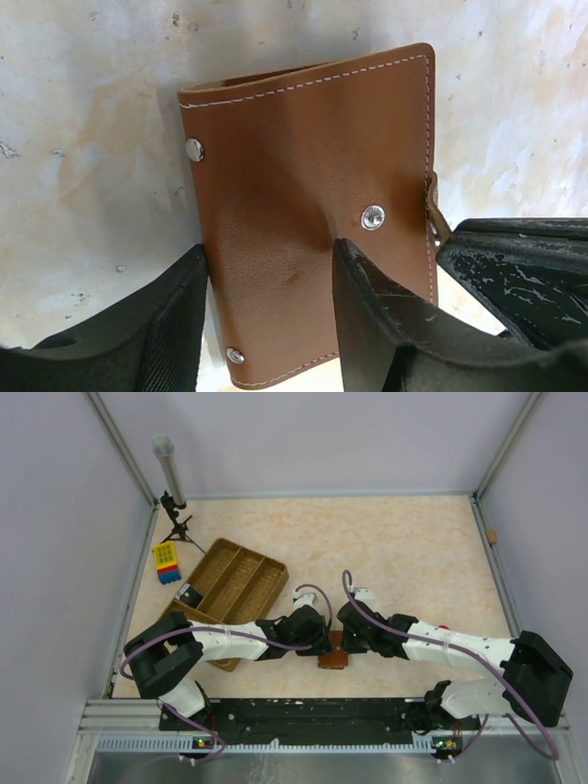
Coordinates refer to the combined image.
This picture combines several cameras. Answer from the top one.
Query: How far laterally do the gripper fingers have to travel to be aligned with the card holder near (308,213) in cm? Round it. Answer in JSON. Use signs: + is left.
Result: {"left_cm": -1}
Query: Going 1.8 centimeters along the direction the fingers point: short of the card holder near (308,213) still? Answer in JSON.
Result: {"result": false}
